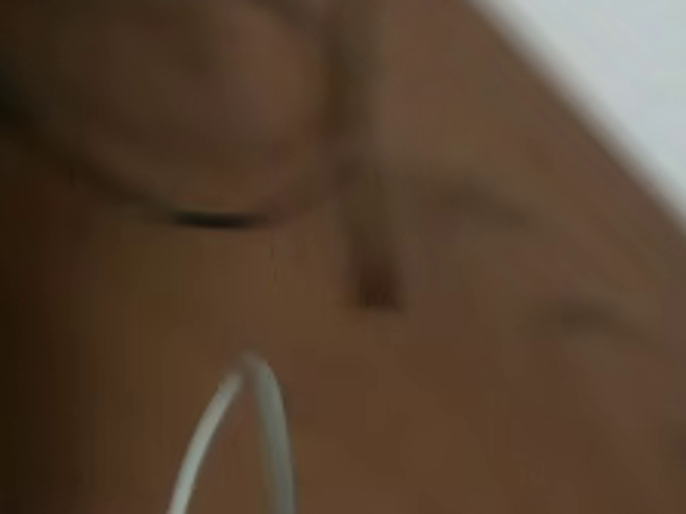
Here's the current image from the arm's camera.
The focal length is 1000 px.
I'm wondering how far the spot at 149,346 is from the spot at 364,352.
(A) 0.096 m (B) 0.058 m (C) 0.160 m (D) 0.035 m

(A)

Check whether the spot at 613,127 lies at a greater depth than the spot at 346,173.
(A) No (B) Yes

(B)

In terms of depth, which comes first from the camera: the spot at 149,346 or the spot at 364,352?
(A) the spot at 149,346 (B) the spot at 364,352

(A)

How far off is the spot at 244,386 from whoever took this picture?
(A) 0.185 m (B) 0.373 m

(B)

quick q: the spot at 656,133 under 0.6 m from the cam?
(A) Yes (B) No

(A)

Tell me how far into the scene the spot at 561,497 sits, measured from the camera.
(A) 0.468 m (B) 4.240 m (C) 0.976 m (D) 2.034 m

(A)

